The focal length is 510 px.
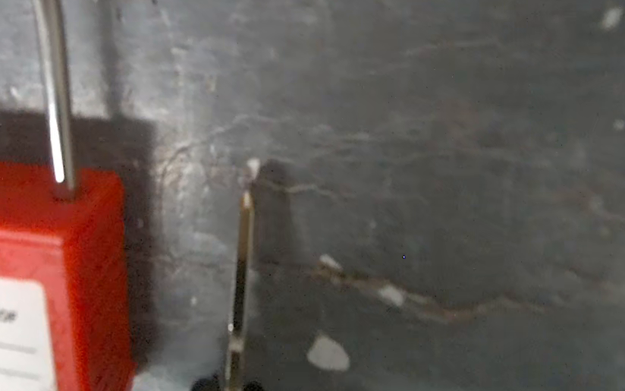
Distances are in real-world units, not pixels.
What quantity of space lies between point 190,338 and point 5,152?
4.8cm

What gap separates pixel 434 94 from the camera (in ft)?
0.26

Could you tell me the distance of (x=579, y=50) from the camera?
7.6 cm

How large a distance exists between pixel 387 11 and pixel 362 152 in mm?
21

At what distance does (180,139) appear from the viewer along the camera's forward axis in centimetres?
8.4

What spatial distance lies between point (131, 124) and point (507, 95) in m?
0.06

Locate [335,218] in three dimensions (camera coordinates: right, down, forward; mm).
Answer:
(3, 3, 89)

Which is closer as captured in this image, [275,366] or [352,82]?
[352,82]

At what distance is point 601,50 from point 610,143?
0.044 ft

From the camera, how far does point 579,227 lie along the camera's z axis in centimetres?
8.8

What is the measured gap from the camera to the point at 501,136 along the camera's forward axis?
0.08 m

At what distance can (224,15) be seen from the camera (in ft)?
0.24

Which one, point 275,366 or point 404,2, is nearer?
point 404,2

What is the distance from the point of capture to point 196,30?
75 mm

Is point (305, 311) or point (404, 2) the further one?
point (305, 311)

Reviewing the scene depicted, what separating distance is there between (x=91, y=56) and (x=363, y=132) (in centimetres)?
4.6

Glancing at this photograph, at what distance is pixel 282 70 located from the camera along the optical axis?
0.256 ft

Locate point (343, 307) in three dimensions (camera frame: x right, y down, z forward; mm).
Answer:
(5, 18, 97)

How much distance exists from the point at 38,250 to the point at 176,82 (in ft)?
0.10

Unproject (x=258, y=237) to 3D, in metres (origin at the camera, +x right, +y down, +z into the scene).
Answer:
(-0.010, 0.006, 0.091)

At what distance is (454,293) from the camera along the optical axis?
0.09m
